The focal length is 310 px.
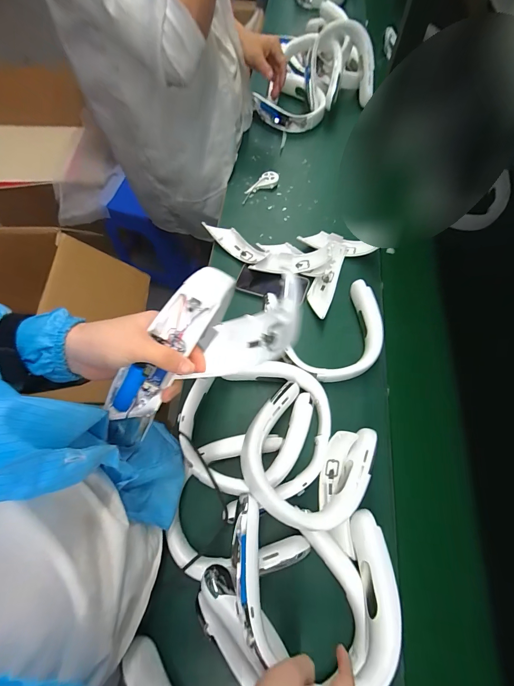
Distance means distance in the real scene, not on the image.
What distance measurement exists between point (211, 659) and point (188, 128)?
0.991 metres

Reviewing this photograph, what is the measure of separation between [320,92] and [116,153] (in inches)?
24.11

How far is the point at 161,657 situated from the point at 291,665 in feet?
0.792

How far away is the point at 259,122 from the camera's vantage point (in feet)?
3.032

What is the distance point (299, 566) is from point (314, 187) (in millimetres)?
841

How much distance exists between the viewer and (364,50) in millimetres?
897

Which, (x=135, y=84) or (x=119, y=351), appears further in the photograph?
(x=135, y=84)

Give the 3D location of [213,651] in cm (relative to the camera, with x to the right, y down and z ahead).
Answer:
(-6.1, 43.4, 42.8)

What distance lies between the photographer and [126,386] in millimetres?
317

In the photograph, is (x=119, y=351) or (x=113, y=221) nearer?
(x=119, y=351)

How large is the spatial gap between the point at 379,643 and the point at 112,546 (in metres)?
0.321

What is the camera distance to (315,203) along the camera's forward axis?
2.570ft

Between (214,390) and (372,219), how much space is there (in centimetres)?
51.9

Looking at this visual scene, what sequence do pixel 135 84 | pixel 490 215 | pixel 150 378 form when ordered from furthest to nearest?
pixel 490 215
pixel 135 84
pixel 150 378

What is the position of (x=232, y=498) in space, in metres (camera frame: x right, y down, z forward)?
(-0.037, 0.240, 0.472)

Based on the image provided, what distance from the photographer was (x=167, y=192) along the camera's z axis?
82.7cm

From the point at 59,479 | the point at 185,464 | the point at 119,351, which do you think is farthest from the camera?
the point at 185,464

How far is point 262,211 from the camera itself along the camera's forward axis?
0.780m

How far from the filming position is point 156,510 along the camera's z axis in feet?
1.347

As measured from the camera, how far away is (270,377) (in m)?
0.561

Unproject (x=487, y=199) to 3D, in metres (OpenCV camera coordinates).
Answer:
(0.559, -0.346, 0.744)

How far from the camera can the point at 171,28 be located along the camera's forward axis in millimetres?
471

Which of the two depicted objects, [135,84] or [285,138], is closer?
[135,84]
